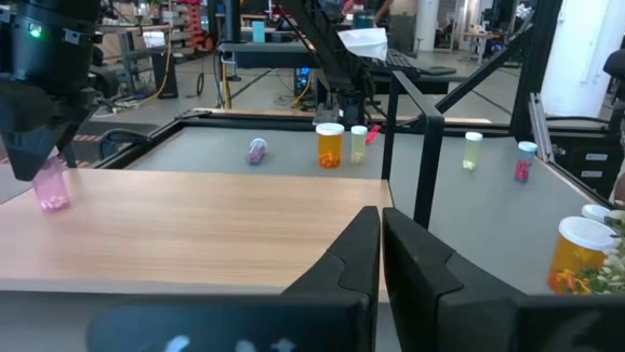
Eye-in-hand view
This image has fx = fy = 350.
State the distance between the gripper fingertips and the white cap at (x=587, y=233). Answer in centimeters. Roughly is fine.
29cm.
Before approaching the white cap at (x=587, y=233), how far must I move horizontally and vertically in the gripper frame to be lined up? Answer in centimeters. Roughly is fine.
Right 20cm; down 11cm.
